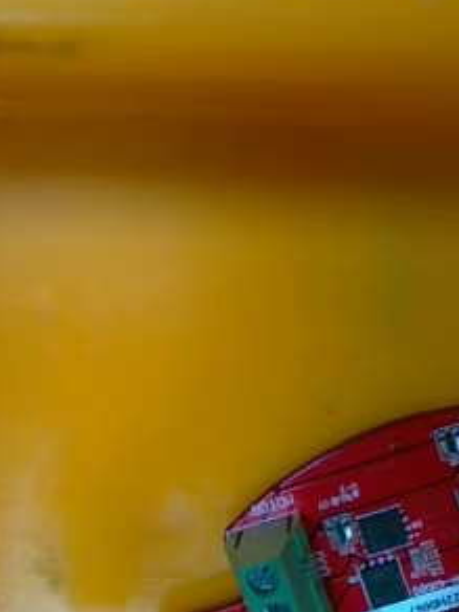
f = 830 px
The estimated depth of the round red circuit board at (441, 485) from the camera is 10.7 centimeters.
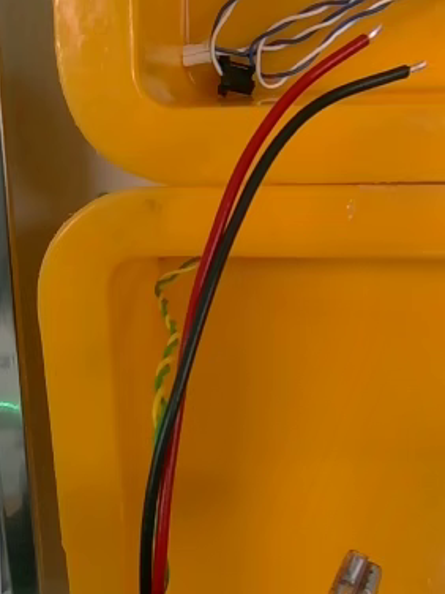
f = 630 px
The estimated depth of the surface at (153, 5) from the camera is 14.0 centimeters.
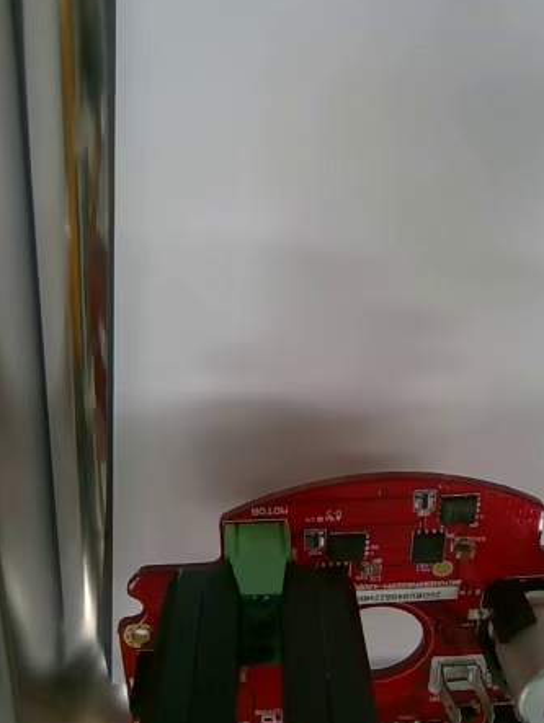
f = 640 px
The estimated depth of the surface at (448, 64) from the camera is 9.8 centimeters.
